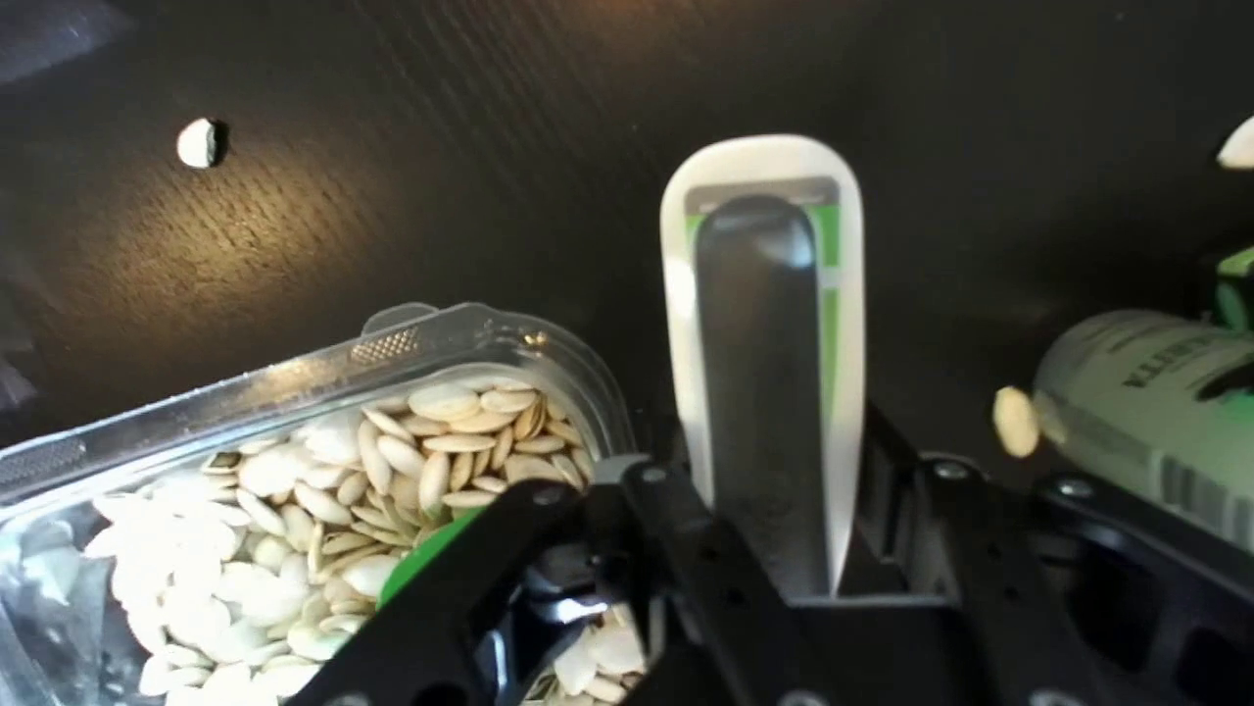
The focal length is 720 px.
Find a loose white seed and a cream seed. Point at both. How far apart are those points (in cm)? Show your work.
Loose white seed: at (199, 144), depth ≈ 21.7 cm
Cream seed: at (1015, 423), depth ≈ 21.8 cm
Offset in the image plane ≈ 26.0 cm
Depth offset = 21.8 − 21.7 = 0.1 cm
Distance = √(offset in the image plane² + depth offset²) = √(26.0² + 0.1²) = 26.0 cm
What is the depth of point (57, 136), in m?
0.219
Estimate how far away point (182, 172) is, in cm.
21.9
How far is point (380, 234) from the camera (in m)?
0.219
